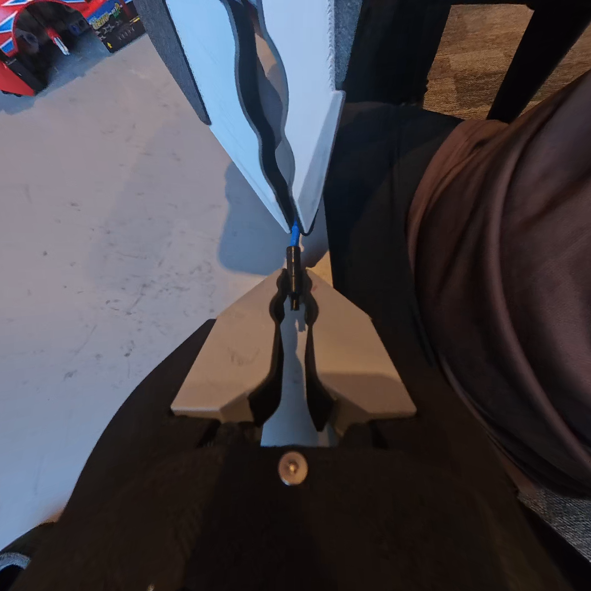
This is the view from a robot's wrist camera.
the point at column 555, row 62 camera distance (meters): 0.282
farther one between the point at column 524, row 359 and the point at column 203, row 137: point at column 203, row 137
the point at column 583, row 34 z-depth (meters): 0.945
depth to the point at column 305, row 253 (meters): 0.176
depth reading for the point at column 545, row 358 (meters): 0.145
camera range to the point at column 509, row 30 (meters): 0.970
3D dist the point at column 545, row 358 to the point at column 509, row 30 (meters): 1.522
